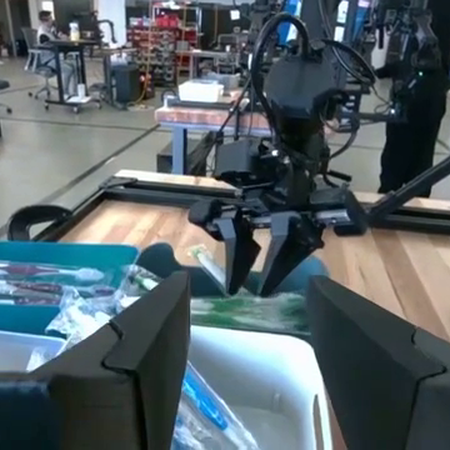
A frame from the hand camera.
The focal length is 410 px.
Sideways distance, fingertips to the teal bin near 104,256?
0.145 m left.
how far is the teal bin near 104,256 in front of gripper along the direction its pointing
0.353 m.
